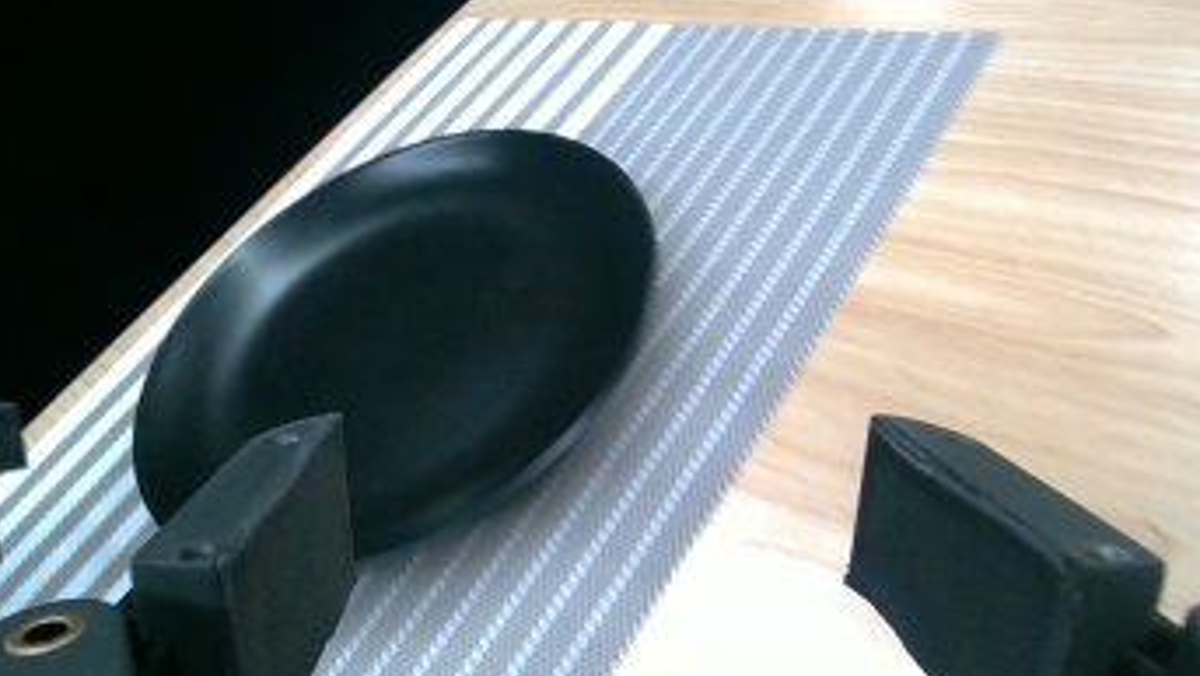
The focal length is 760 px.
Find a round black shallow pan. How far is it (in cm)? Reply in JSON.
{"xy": [421, 309], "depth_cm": 30.8}
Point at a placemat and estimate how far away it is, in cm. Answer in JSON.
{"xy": [771, 127], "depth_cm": 31.0}
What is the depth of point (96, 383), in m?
0.370
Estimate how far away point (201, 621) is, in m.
0.066
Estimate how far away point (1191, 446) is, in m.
0.188
